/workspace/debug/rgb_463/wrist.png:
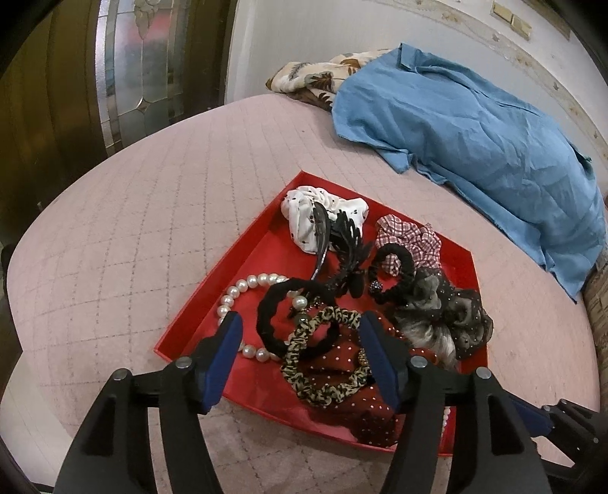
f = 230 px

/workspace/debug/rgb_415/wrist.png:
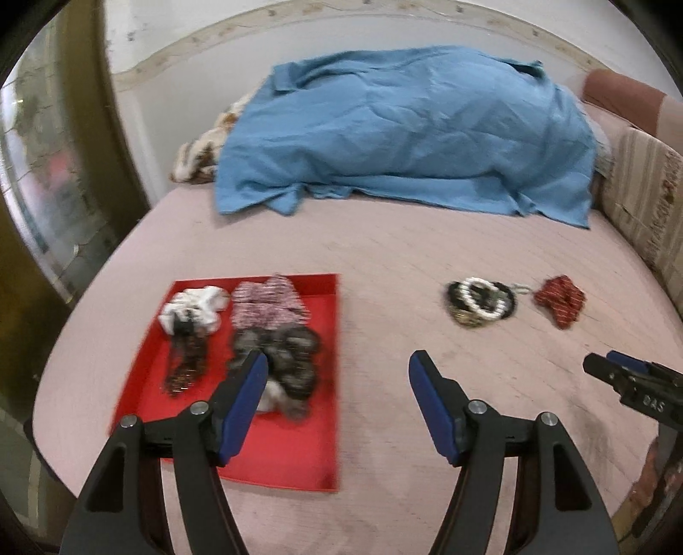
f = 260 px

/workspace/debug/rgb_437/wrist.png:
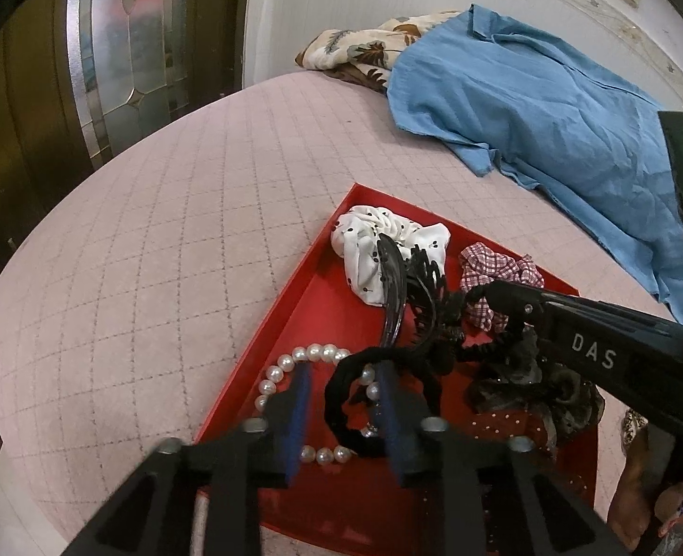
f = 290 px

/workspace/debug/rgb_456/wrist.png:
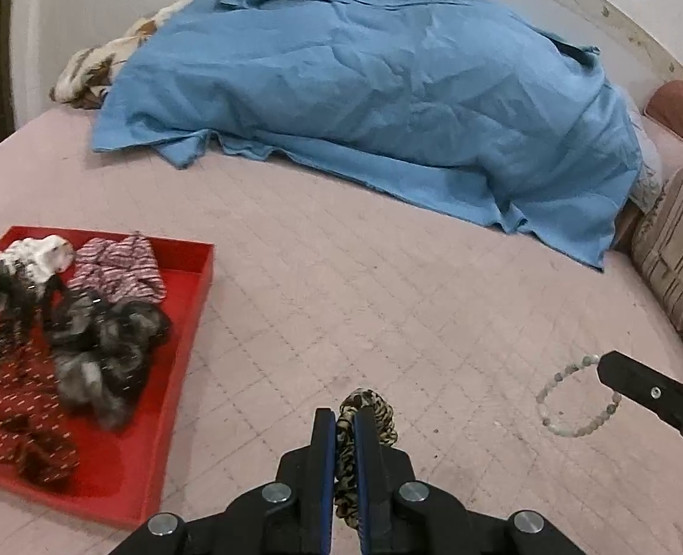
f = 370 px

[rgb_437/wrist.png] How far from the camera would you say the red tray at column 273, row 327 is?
15.1cm.
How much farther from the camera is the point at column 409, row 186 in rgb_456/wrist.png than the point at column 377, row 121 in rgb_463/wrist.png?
12.0cm.
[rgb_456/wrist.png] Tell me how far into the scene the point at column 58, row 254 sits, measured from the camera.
26.1cm.
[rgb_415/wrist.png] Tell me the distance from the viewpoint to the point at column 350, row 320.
30.8cm.
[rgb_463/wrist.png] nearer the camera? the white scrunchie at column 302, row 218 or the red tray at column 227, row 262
The red tray.
